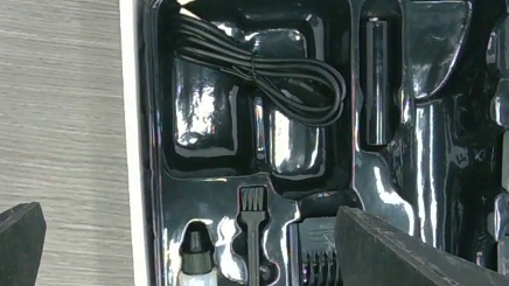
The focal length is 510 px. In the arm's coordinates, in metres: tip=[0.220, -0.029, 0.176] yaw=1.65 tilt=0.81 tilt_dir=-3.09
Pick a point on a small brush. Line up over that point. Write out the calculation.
Small brush: pixel (251, 262)
Going straight down, the gripper lands at: (182, 174)
Error right in the image ~ 0.035 m
Error up in the image ~ -0.046 m
Image right, in the arm's axes = (cos(yaw), sin(yaw)) = (cos(1.65), sin(1.65)) = (-0.079, 0.997)
Image up, in the arm's axes = (-sin(yaw), cos(yaw)) = (-0.997, -0.079)
Move = error right * image right + error up * image up = 0.035 * (-0.079, 0.997) + (-0.046) * (-0.997, -0.079) = (0.043, 0.039) m
Goal = tip + move = (0.220, -0.029) + (0.043, 0.039) = (0.263, 0.010) m
Distance to move = sqrt(0.043**2 + 0.039**2) = 0.058 m
Already lined up (within 0.02 m)? 0.058 >= 0.02, so no
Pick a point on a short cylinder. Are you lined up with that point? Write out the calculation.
Short cylinder: pixel (377, 63)
Going straight down, the gripper lands at: (182, 174)
Error right in the image ~ 0.100 m
Error up in the image ~ 0.058 m
Image right, in the arm's axes = (cos(yaw), sin(yaw)) = (cos(1.65), sin(1.65)) = (-0.079, 0.997)
Image up, in the arm's axes = (-sin(yaw), cos(yaw)) = (-0.997, -0.079)
Move = error right * image right + error up * image up = 0.100 * (-0.079, 0.997) + 0.058 * (-0.997, -0.079) = (-0.066, 0.095) m
Goal = tip + move = (0.220, -0.029) + (-0.066, 0.095) = (0.154, 0.066) m
Distance to move = sqrt((-0.066)**2 + 0.095**2) = 0.116 m
Lined up (within 0.02 m)? 0.116 >= 0.02, so no
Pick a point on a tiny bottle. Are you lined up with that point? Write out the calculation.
Tiny bottle: pixel (201, 281)
Going straight down, the gripper lands at: (182, 174)
Error right in the image ~ 0.010 m
Error up in the image ~ -0.057 m
Image right, in the arm's axes = (cos(yaw), sin(yaw)) = (cos(1.65), sin(1.65)) = (-0.079, 0.997)
Image up, in the arm's axes = (-sin(yaw), cos(yaw)) = (-0.997, -0.079)
Move = error right * image right + error up * image up = 0.010 * (-0.079, 0.997) + (-0.057) * (-0.997, -0.079) = (0.056, 0.014) m
Goal = tip + move = (0.220, -0.029) + (0.056, 0.014) = (0.276, -0.015) m
Distance to move = sqrt(0.056**2 + 0.014**2) = 0.058 m
Lined up (within 0.02 m)? 0.058 >= 0.02, so no
